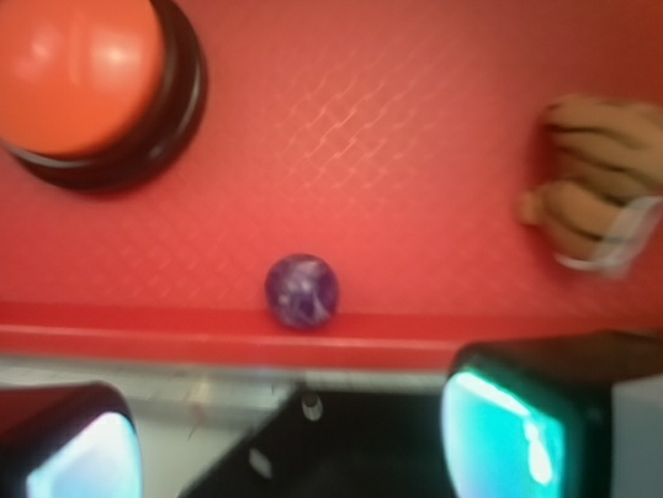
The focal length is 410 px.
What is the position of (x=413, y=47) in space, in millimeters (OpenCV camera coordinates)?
(32, -79, 162)

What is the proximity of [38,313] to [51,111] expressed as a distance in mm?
77

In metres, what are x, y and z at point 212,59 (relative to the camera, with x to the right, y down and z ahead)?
(-0.047, -0.075, 0.158)

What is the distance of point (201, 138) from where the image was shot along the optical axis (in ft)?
0.513

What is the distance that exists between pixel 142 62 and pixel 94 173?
0.140 ft

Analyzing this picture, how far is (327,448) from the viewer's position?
144mm

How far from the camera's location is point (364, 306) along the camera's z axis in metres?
0.155

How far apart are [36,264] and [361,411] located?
0.462 ft

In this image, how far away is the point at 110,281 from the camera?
0.152 meters

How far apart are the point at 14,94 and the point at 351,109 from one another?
11.8cm

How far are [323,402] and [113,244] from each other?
0.101 meters

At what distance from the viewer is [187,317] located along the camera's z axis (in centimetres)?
14.7

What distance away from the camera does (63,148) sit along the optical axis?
0.122 m

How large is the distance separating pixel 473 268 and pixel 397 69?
8.2 cm

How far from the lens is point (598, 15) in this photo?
0.165m

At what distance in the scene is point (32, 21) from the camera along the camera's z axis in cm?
12.0

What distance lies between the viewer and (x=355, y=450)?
0.144 m

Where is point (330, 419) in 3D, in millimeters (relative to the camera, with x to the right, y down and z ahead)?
(0, 61, 144)
